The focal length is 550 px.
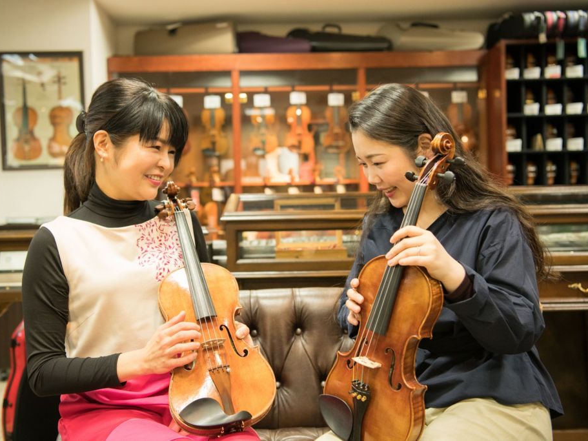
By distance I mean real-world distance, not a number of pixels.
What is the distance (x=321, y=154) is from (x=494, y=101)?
1616 millimetres

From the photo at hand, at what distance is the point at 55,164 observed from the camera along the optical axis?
468 cm

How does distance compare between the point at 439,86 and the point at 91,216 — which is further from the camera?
the point at 439,86

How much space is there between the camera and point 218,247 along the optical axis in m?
2.85

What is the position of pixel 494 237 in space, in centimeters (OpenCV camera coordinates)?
(49, 4, 135)

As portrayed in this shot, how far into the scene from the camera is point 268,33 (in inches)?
217

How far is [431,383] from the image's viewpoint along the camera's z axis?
1.36 metres

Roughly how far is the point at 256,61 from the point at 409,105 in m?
3.73

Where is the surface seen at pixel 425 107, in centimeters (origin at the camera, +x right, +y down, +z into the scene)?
(35, -30, 148)

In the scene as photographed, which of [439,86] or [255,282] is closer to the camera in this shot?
[255,282]

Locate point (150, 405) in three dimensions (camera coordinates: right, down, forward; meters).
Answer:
(-0.36, 0.46, 1.38)

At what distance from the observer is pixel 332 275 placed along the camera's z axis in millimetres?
2299

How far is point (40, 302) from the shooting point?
4.41 feet

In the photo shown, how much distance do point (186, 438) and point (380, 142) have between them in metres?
0.86

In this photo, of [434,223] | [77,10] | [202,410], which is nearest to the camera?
[202,410]

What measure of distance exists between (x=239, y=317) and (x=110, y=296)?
57 centimetres

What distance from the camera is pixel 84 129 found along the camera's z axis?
1555mm

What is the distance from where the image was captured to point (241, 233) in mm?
2331

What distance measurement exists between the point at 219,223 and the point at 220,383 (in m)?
3.83

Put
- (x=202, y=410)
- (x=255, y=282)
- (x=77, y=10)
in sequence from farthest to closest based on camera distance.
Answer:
(x=77, y=10) > (x=255, y=282) > (x=202, y=410)

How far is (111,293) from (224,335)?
330 mm

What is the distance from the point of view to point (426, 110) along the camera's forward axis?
1.47m

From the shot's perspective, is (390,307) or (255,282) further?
(255,282)
